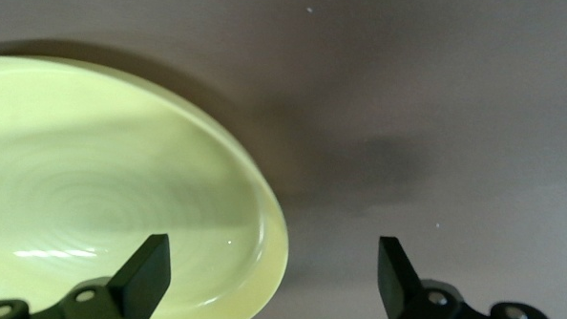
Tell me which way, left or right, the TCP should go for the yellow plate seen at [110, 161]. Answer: Left for the yellow plate seen at [110, 161].
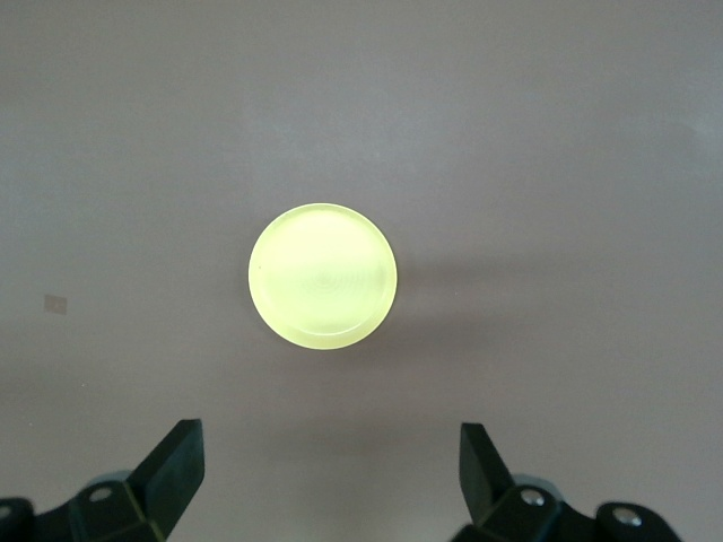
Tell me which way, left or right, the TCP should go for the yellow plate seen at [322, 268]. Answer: Left for the yellow plate seen at [322, 268].
